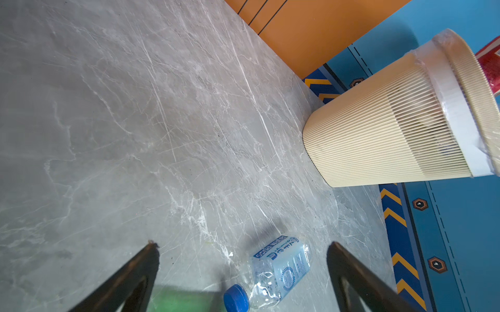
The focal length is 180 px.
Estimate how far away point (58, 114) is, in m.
0.192
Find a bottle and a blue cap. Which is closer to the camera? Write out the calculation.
Bottle: pixel (278, 265), depth ≈ 25.2 cm
Blue cap: pixel (235, 295), depth ≈ 22.2 cm
Compare the depths: 22.2 < 25.2
Closer: blue cap
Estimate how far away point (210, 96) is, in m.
0.327
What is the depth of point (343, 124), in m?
0.402
